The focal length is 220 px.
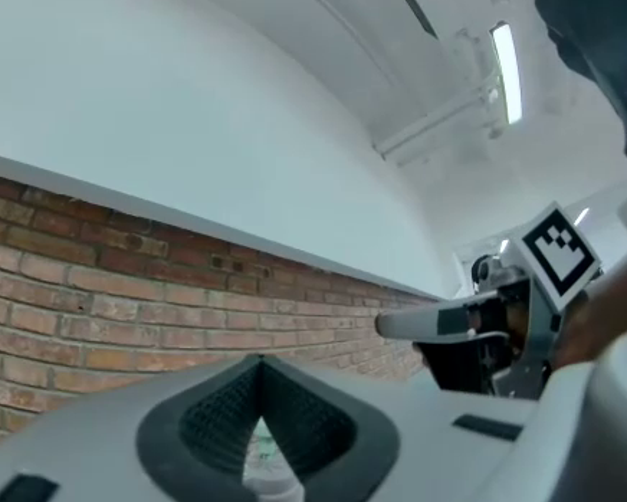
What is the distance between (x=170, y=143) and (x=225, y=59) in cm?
65.3

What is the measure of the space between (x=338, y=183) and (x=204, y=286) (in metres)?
0.825

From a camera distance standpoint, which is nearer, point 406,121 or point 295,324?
point 295,324

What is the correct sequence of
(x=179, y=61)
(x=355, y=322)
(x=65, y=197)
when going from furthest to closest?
(x=355, y=322) > (x=179, y=61) > (x=65, y=197)

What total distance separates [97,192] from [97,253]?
153 mm

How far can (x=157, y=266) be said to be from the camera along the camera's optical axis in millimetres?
458

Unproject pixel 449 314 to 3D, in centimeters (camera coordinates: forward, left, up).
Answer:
(14.5, -9.7, -4.4)

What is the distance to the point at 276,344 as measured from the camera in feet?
2.249

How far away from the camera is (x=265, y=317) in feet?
2.240

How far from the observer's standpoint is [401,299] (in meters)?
1.726

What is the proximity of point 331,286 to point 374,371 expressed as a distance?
1.891 ft

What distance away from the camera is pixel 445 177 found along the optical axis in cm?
277.0

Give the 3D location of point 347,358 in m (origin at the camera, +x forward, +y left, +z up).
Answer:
(0.965, -0.170, -0.497)

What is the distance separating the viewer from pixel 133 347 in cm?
35.9

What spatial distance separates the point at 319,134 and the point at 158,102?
0.881m

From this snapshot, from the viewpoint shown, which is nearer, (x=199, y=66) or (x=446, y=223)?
(x=199, y=66)

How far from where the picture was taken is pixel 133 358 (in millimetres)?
350

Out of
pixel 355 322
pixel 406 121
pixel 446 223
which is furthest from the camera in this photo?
pixel 446 223

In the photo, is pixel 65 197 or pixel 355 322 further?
pixel 355 322

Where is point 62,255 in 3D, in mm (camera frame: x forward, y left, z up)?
(278, 543, -11)

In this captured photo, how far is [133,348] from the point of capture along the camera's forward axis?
14.08 inches

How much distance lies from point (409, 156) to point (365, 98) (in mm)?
967

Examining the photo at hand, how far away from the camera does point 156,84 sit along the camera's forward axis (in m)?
0.428
